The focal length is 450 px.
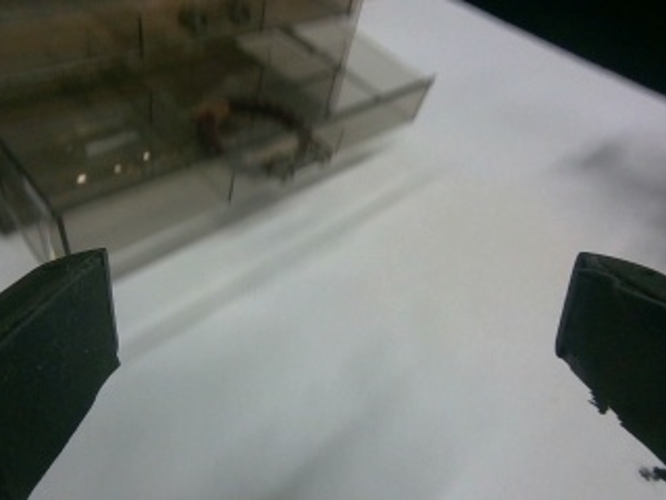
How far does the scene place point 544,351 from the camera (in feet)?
0.777

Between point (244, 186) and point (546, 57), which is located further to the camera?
point (546, 57)

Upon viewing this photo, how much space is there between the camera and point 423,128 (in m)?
0.361

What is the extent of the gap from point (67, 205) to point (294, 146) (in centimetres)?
10.3

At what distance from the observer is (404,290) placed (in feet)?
0.790

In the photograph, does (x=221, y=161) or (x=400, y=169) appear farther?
(x=400, y=169)

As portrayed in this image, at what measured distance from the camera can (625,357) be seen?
3.00 inches

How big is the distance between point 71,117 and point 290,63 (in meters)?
0.131

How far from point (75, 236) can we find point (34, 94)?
0.075 m

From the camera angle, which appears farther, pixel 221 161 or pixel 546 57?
pixel 546 57

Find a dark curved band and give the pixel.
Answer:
(269, 115)

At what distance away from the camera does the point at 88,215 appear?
14.7 cm

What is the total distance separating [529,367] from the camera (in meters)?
0.227

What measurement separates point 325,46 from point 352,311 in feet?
0.574

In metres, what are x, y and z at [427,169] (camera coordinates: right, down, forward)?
(0.065, -0.056, 0.322)

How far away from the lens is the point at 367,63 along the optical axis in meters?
0.292

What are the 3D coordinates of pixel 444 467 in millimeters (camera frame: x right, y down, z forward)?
(44, 86, 183)

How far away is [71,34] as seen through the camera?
0.553ft
